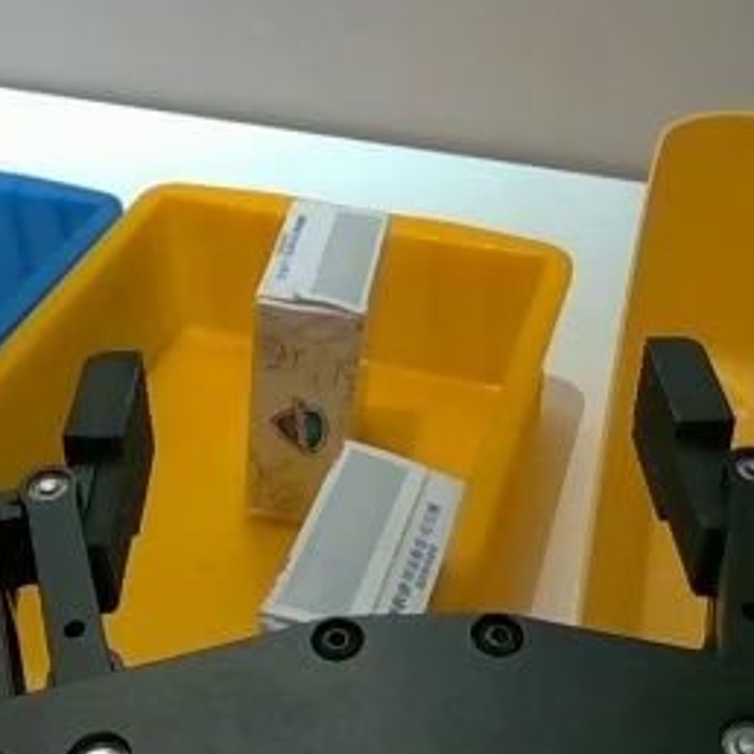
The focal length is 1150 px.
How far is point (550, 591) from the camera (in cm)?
38.5
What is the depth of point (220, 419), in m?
0.446
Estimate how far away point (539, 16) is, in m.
0.569
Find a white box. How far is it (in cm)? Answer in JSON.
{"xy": [375, 536], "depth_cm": 26.6}
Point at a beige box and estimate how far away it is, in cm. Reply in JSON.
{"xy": [322, 267], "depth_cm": 36.2}
